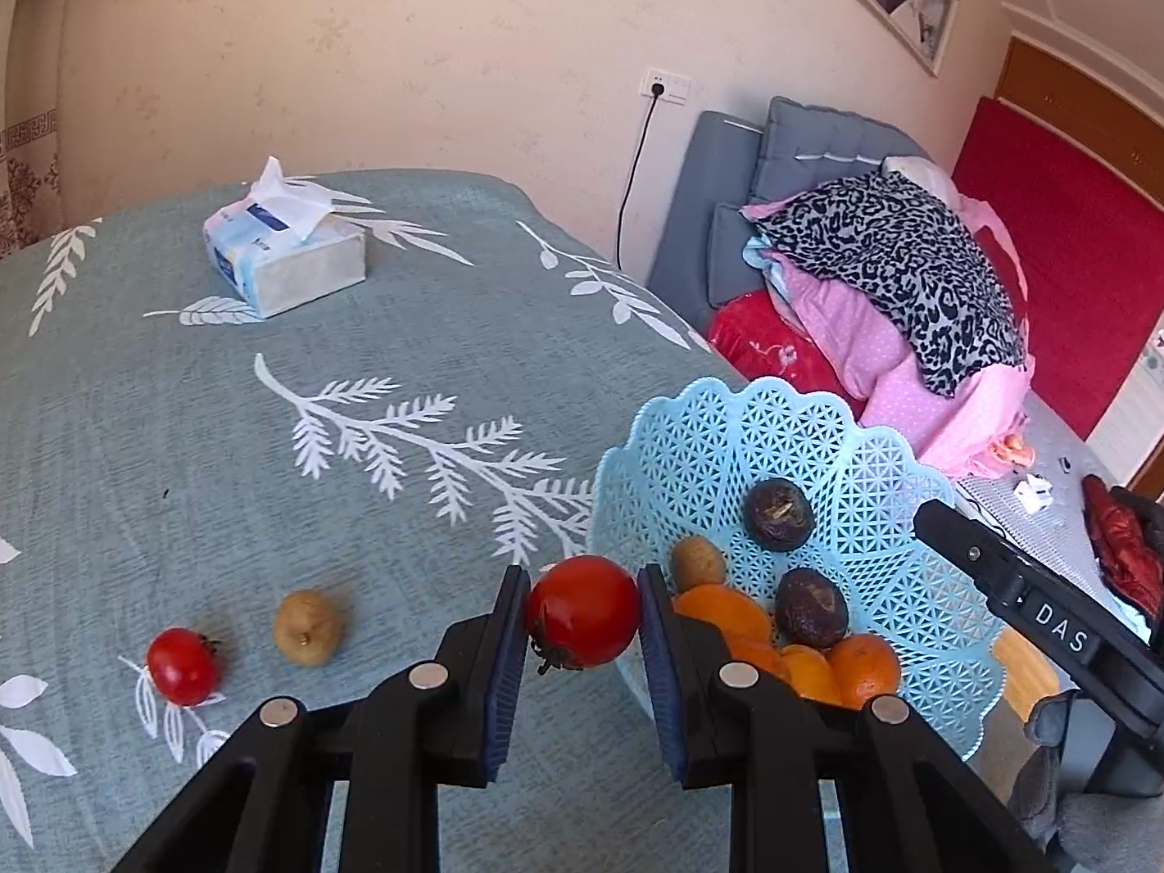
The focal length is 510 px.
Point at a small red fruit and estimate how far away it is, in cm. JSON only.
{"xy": [581, 614], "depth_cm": 10.9}
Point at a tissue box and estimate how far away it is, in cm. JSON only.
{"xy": [276, 278], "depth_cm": 27.8}
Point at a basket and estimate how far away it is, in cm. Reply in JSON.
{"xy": [695, 452], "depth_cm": 25.5}
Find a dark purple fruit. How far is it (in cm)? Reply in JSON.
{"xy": [776, 515], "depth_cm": 23.7}
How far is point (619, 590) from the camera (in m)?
0.114
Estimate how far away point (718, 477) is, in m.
0.263
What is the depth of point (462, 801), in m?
0.141
